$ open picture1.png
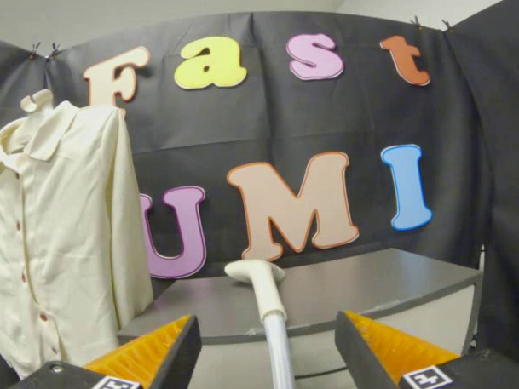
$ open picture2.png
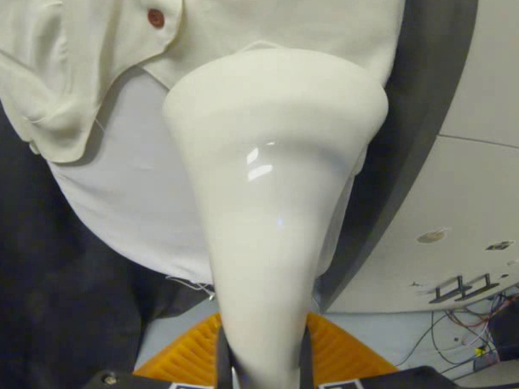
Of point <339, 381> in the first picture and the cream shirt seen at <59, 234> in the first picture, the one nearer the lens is point <339, 381> in the first picture.
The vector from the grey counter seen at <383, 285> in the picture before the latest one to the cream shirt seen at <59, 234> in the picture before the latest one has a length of 51.3cm.
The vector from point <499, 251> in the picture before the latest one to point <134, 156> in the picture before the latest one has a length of 127.6cm.
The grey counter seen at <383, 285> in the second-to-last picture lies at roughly 37.9cm from the camera.
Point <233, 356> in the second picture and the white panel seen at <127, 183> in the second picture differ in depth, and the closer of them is point <233, 356> in the second picture.
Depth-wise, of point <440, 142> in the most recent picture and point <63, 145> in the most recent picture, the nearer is point <440, 142> in the most recent picture.
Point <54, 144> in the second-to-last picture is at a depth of 36.5cm.
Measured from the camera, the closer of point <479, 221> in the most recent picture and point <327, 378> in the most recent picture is point <327, 378> in the most recent picture.
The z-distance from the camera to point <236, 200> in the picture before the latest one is 76.8cm.
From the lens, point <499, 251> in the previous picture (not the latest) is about 65.7cm away.
